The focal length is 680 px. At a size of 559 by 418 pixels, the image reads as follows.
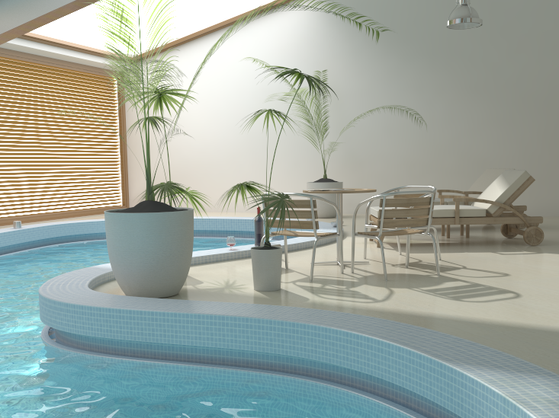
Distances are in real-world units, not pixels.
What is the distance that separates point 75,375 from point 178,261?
4.00 ft

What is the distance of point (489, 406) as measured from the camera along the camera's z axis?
265 centimetres

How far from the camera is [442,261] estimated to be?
6.60 m

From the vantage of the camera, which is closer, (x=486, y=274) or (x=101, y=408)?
(x=101, y=408)

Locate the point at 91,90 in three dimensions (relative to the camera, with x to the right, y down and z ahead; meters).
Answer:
(-3.91, -2.45, 14.19)

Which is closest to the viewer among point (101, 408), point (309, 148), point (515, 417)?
point (515, 417)

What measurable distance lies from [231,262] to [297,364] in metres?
2.93

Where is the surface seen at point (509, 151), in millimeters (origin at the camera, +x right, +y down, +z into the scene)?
(4041, -1017, 11942)

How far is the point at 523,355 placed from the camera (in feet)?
10.9

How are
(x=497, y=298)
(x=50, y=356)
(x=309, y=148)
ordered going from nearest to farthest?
(x=50, y=356) < (x=497, y=298) < (x=309, y=148)

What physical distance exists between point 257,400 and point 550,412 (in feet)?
5.20

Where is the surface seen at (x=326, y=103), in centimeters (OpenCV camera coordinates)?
(91, -202, 1314)

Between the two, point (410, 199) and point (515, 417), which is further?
point (410, 199)

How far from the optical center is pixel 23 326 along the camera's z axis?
5.26 meters

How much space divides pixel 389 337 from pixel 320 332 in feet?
1.45

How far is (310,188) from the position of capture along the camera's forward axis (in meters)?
12.1

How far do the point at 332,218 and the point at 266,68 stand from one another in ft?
11.7

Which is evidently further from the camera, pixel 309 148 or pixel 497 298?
pixel 309 148

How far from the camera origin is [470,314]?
4.28 meters

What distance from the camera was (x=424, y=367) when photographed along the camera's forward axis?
10.2 ft

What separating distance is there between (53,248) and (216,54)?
562 centimetres

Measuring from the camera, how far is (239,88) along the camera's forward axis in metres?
13.8

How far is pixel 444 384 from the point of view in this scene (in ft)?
9.75
